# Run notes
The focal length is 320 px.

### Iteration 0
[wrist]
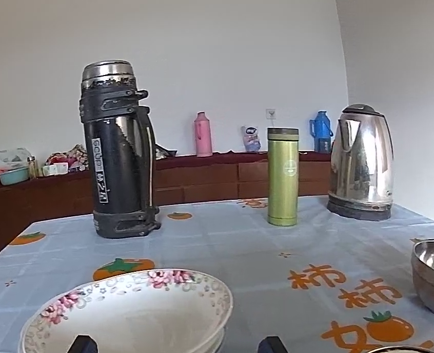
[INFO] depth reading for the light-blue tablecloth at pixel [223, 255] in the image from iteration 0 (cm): 46

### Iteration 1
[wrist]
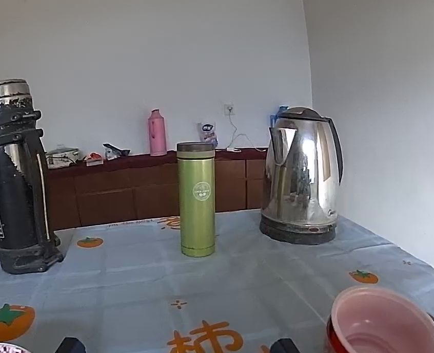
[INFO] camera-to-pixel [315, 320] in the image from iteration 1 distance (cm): 33
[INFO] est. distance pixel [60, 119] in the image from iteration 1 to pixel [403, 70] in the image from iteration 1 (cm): 249

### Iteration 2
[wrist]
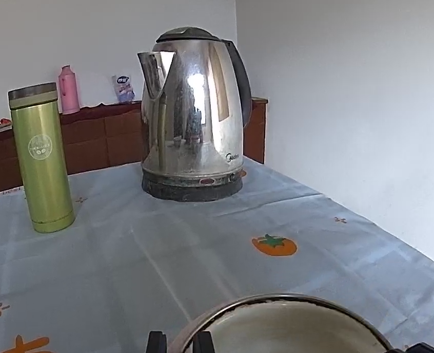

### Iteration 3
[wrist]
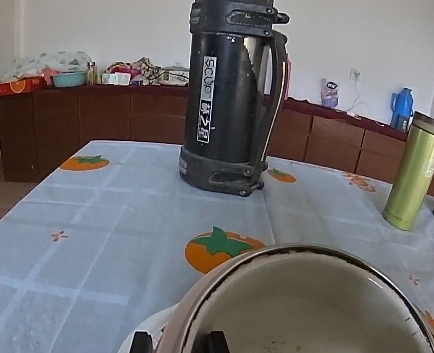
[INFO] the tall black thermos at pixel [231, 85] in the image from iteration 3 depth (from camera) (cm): 40
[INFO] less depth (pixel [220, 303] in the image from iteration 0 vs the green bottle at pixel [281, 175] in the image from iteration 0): pixel [220, 303] in the image from iteration 0
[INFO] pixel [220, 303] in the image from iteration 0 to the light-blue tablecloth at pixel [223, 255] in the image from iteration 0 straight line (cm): 22
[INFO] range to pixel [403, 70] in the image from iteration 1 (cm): 169
